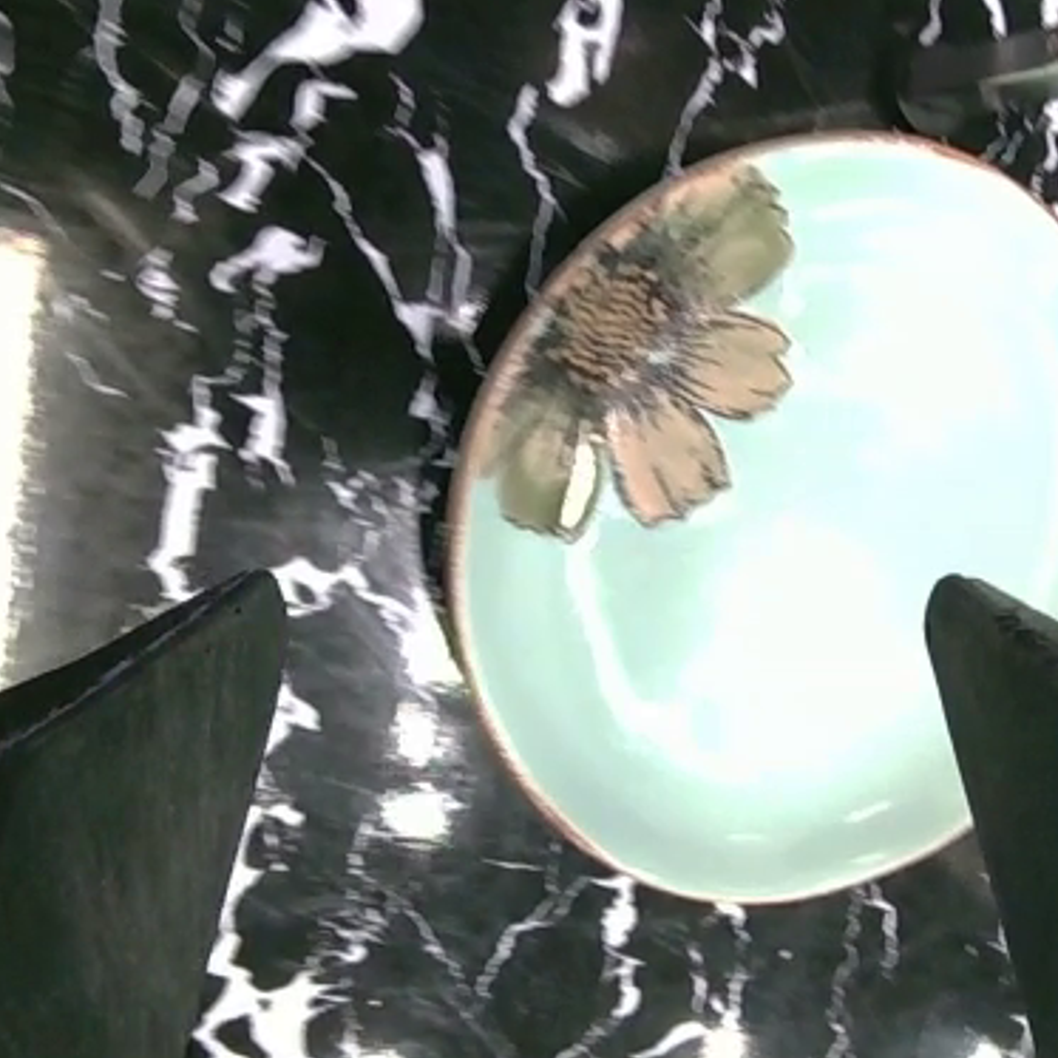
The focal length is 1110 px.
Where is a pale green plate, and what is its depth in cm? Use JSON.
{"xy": [829, 378], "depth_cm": 28.7}
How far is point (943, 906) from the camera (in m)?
0.345
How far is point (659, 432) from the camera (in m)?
0.273
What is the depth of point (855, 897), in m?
0.333
